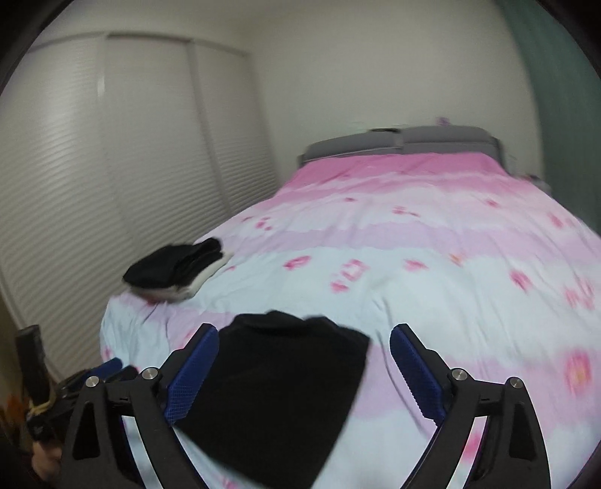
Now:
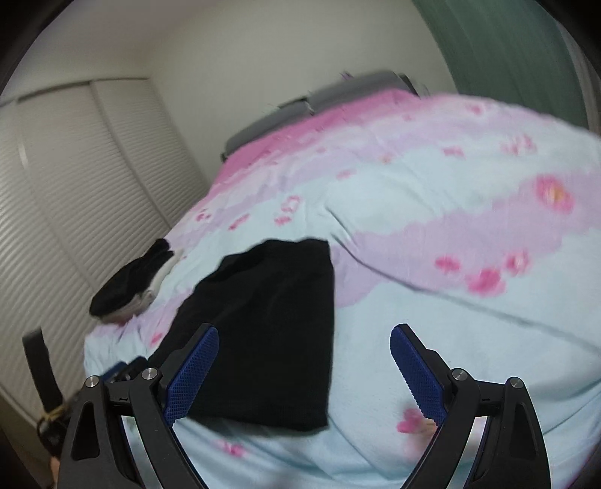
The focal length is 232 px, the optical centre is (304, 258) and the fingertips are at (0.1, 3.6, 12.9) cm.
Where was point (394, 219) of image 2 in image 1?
[437, 343]
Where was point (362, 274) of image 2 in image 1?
[386, 391]
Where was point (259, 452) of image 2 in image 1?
out of view
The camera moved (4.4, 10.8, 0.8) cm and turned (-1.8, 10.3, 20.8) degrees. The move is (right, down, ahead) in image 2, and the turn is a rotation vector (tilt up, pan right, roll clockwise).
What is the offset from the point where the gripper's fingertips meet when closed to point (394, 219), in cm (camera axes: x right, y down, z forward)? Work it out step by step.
In image 1: (437, 343)
Lens distortion: too large to triangulate
Depth ≈ 32.2 cm
Right of the camera ≈ 13.3 cm
Down from the camera ≈ -5.8 cm
From the fingertips = (right, down, depth) - fingertips = (13.3, -5.8, 32.2) - (0.1, 3.6, 12.9) = (13.2, -9.4, 19.3) cm
If I closed now, would that point be between the fingertips? no
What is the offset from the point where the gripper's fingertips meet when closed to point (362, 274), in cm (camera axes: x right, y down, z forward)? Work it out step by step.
In image 1: (386, 391)
Lens distortion: too large to triangulate
Depth ≈ 28.2 cm
Right of the camera ≈ 7.2 cm
Down from the camera ≈ 1.9 cm
From the fingertips = (right, down, depth) - fingertips = (7.2, 1.9, 28.2) - (0.1, 3.6, 12.9) = (7.1, -1.7, 15.3) cm
If I closed now, would that point be between the fingertips? no
